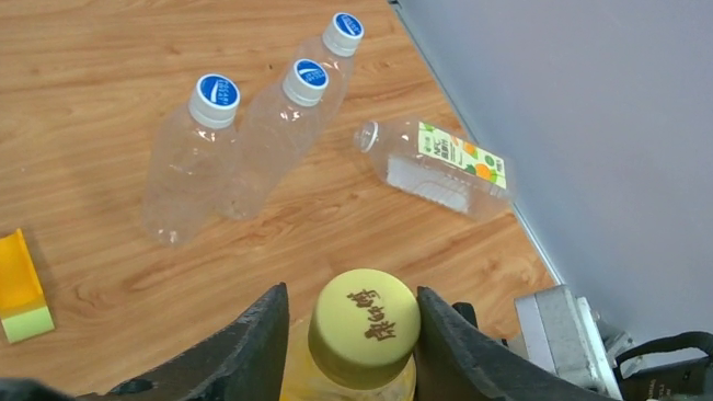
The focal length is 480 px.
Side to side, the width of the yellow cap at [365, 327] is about 1 inch.
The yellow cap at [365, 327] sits 5 inches from the camera.
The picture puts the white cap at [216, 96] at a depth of 12 inches.
